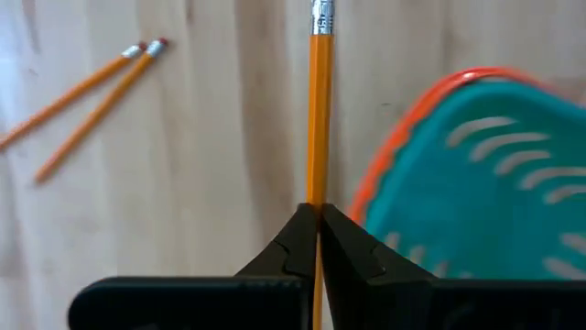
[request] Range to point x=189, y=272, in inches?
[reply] Approximately 11.3 inches.
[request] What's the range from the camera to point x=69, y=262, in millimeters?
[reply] I'd estimate 286 millimeters.
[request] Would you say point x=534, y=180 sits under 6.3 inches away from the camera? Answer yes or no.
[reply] No
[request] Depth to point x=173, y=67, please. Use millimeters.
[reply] I'd estimate 267 millimeters.
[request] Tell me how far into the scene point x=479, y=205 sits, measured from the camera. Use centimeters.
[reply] I'd say 26.4 centimeters.
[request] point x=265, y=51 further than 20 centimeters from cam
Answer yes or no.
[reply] Yes
